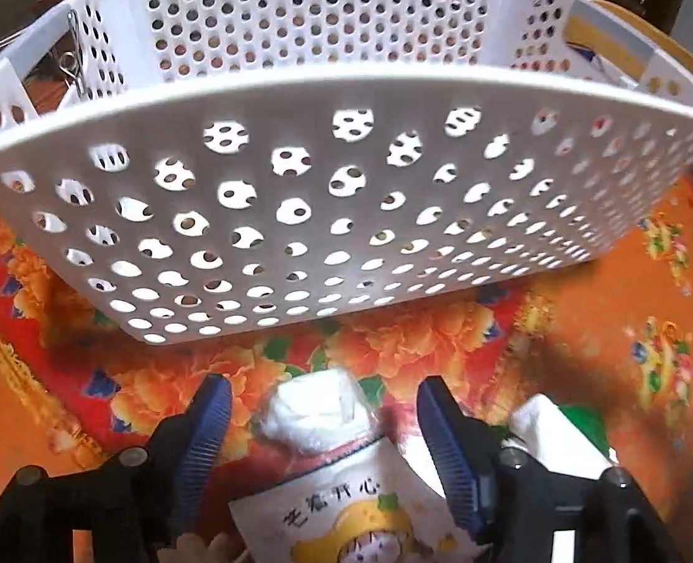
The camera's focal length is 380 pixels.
Operator: What's the distance to the tissue pack located at (365, 548) from the camera position?
Robot: 9.4 centimeters.
Operator: Depth check: is the counter located at (644, 337) in front of the white perforated basket located at (309, 213) from the camera's point of view? Write 1 for yes and 0 for no.
Robot: 0
Operator: Tell me the distance from the viewpoint to pixel (122, 389).
Robot: 14.3 centimeters.
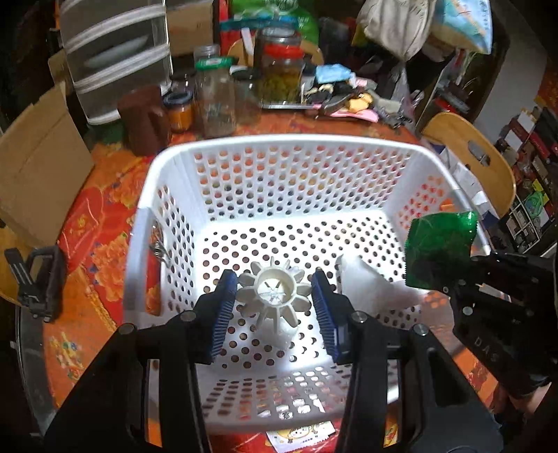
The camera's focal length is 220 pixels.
Operator: What's the distance to pixel (293, 380) from the camera position?
Robot: 14.1 centimeters.
Operator: Depth check: is the brown mug located at (145, 118) in front of pixel (379, 286) from the camera's point of view? Write 1 for yes and 0 for no.
Robot: 0
Operator: Tell me the distance from the viewpoint to pixel (339, 78).
Robot: 42.5 centimeters.
